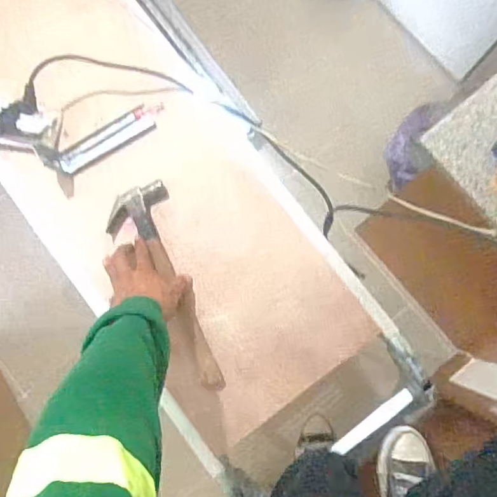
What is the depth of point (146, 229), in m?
0.724
